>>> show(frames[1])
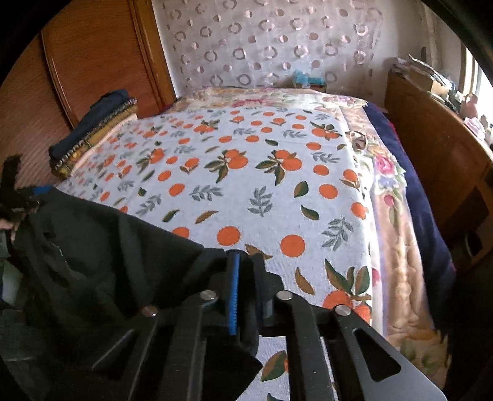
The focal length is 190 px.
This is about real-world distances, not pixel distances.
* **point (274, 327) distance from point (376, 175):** 24 inches
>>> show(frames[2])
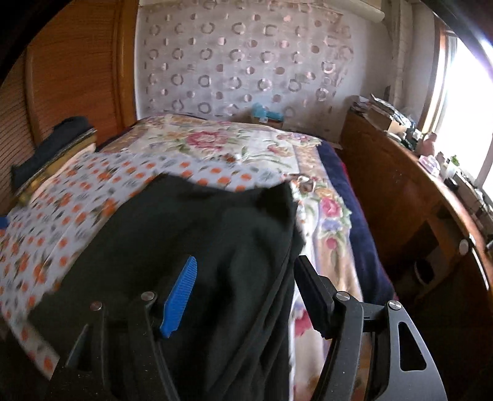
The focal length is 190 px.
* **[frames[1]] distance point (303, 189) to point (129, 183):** 9 inches
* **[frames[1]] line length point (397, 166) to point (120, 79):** 57 inches
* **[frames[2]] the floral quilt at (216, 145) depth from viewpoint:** 39 inches
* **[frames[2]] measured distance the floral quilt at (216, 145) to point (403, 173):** 47 inches
